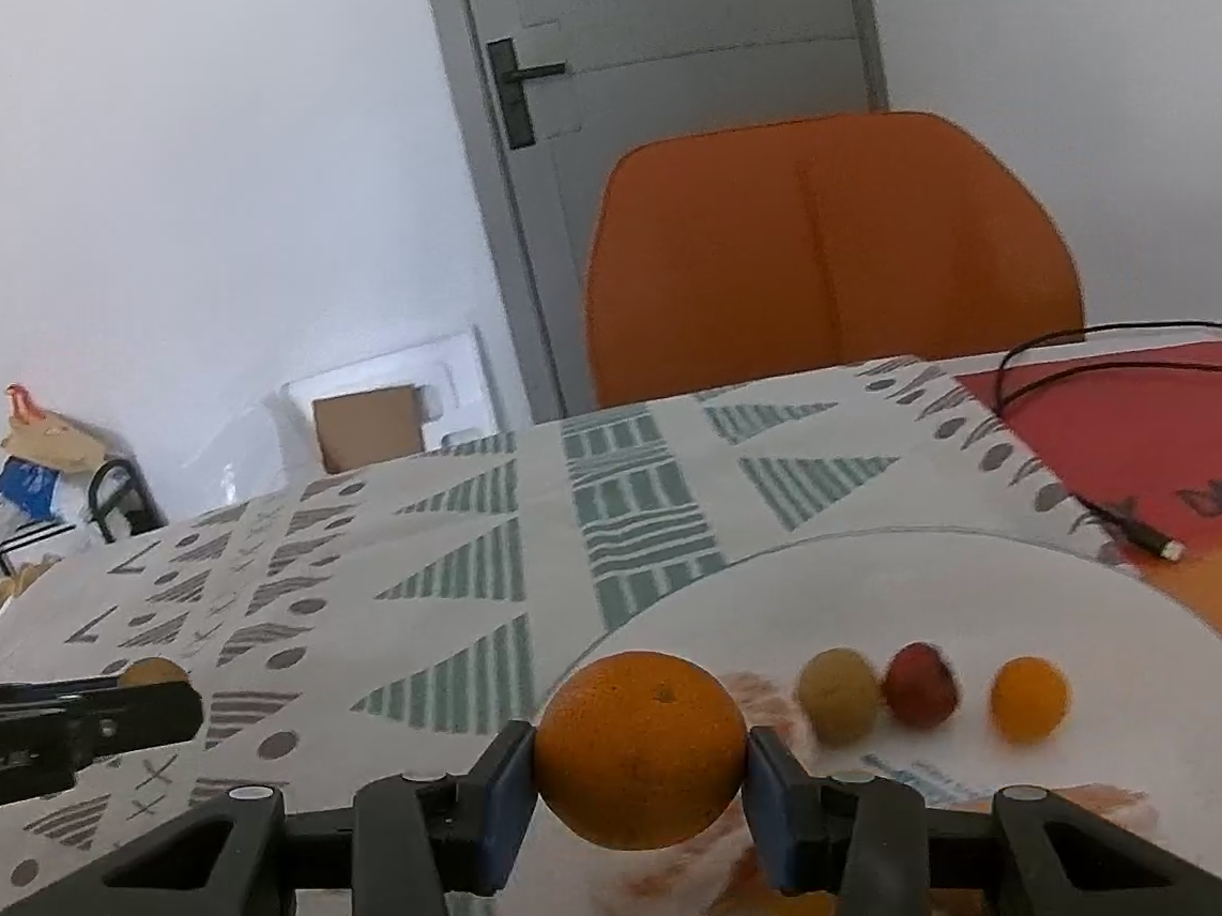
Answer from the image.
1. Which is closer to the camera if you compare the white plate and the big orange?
The big orange.
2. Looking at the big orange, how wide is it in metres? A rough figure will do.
Around 0.03 m.
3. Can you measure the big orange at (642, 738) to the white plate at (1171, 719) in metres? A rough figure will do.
Around 0.16 m.
